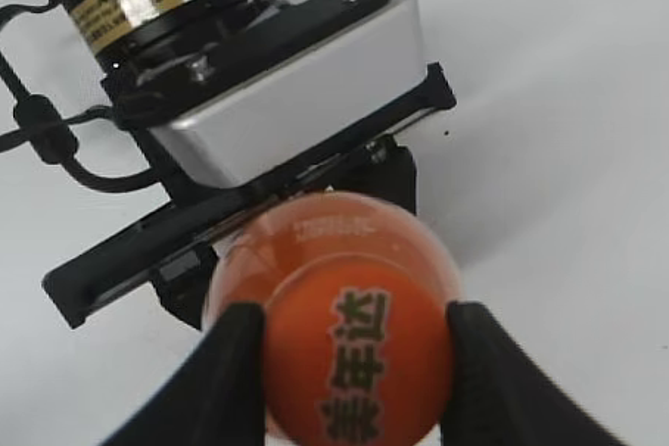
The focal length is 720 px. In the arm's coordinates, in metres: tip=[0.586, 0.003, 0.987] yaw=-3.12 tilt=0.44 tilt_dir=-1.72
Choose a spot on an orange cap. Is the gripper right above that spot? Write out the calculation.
Orange cap: at (358, 355)
Spot straight below the gripper: (358, 364)
Gap right in the image ≈ -0.002 m
Gap up in the image ≈ 0.004 m
Image right, in the arm's axes = (cos(yaw), sin(yaw)) = (cos(-3.12), sin(-3.12)) = (-1.000, -0.022)
Image up, in the arm's axes = (-sin(yaw), cos(yaw)) = (0.022, -1.000)
Move = gap right × image right + gap up × image up = -0.002 × (-1.000, -0.022) + 0.004 × (0.022, -1.000) = (0.002, -0.004) m
Target = tip + move = (0.586, 0.003) + (0.002, -0.004) = (0.588, -0.001) m
Length of the move = √(0.002² + (-0.004)²) = 0.004 m
Lined up (within 0.02 m)? 0.004 < 0.02, so yes
